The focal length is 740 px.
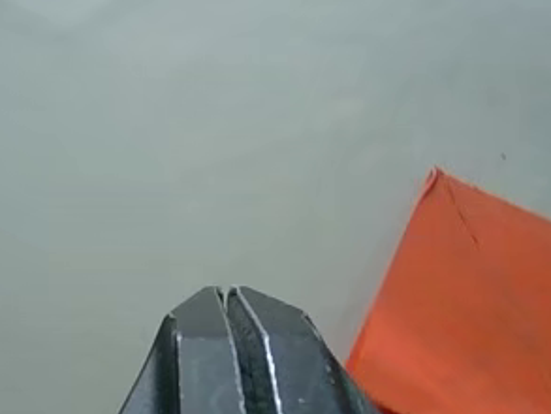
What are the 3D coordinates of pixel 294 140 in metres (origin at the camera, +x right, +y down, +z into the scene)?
(0.004, -0.016, 0.180)

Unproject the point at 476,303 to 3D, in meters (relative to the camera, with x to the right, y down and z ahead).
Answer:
(0.039, 0.019, 0.150)

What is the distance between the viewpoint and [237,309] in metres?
0.082

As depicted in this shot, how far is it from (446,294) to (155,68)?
0.092 metres

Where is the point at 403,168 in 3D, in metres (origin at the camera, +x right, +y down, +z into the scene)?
(0.028, -0.009, 0.176)

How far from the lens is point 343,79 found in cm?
19.5

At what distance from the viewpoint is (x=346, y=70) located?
197 mm

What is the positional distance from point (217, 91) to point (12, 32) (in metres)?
0.057

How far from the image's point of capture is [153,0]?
0.208 m

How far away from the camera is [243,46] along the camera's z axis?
200mm

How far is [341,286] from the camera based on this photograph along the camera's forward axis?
0.152m

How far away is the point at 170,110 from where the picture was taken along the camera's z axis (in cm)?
18.2

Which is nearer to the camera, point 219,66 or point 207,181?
point 207,181

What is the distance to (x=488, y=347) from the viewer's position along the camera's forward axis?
0.471 feet

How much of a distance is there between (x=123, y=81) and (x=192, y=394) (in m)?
0.133

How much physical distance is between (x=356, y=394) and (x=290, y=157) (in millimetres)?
107

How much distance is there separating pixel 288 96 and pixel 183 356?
126 millimetres

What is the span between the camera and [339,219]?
0.540 ft

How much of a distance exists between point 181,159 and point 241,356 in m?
0.105
